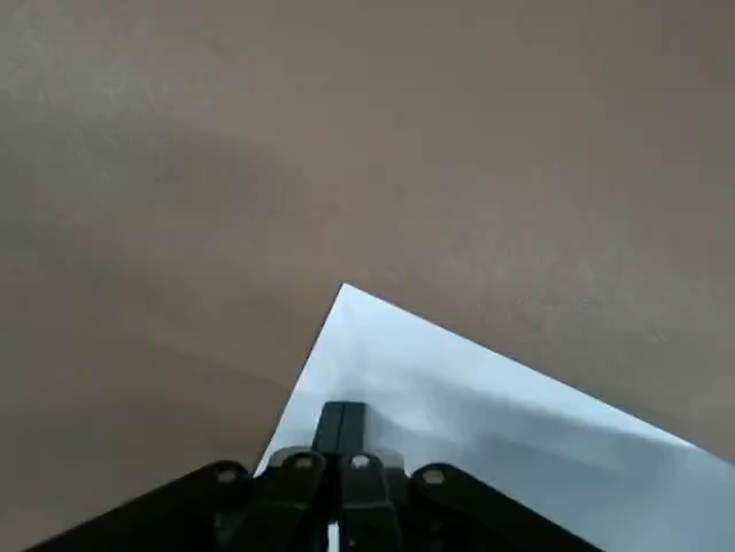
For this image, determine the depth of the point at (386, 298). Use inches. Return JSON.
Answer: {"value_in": 6.1}
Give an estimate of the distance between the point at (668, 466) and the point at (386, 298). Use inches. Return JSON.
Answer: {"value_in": 5.1}
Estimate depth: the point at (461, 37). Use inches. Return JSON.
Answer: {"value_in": 5.8}
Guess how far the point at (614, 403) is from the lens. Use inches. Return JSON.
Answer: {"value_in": 6.6}
